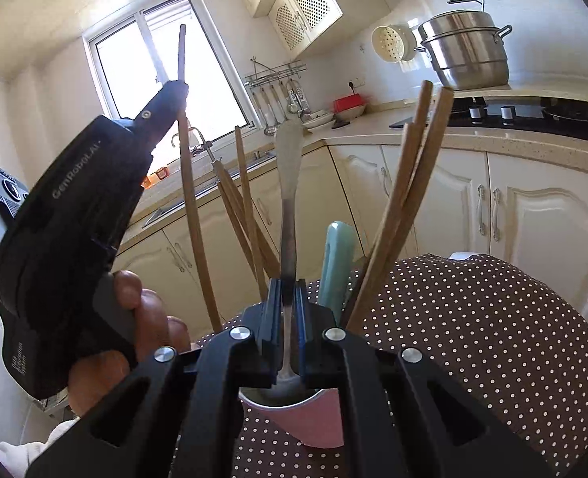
Camera distance of point (x=250, y=343)?
0.08 m.
So how far away from us is point (x=486, y=138) in this picture?
0.37 m.
Which of point (x=270, y=266) and point (x=201, y=108) is the camera farther from?
Point (x=201, y=108).
What's the depth to point (x=267, y=107)?
1.48 m.
Along the viewing direction, how far away is point (x=321, y=82)?
1.51 m.
Need depth of point (x=246, y=134) from the camera.
1.53 m.
